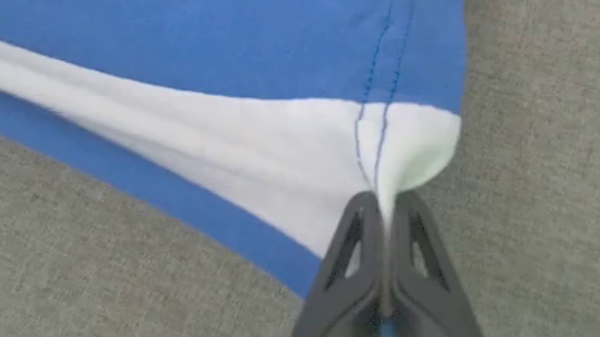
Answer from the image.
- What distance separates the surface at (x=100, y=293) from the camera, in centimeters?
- Close to 15 cm.
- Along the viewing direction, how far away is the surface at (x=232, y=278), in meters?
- Somewhere near 0.14 m.
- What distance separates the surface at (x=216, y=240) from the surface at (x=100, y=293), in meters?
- The distance is about 0.03 m.
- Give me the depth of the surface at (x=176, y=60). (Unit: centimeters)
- Around 16 cm.
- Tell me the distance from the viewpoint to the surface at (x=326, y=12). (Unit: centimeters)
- 15 cm.
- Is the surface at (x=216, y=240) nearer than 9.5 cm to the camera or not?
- No
